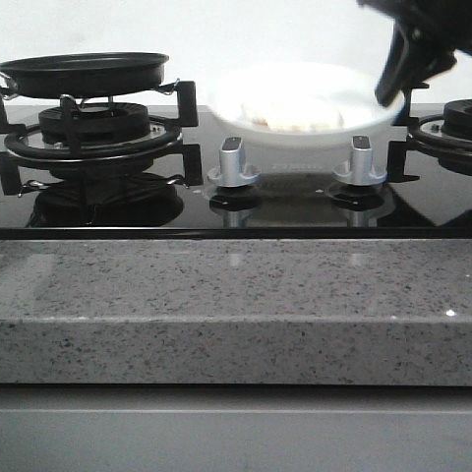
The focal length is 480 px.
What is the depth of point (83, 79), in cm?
43.2
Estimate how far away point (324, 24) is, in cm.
73.9
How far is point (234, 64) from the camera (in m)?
0.765
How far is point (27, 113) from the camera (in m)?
0.795
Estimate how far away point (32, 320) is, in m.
0.234
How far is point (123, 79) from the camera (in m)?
0.449
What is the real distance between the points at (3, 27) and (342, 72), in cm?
57.6
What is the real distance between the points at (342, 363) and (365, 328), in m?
0.023
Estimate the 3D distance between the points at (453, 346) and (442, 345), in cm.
0.6
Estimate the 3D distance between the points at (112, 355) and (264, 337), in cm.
7.7
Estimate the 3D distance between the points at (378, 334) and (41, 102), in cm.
76.3
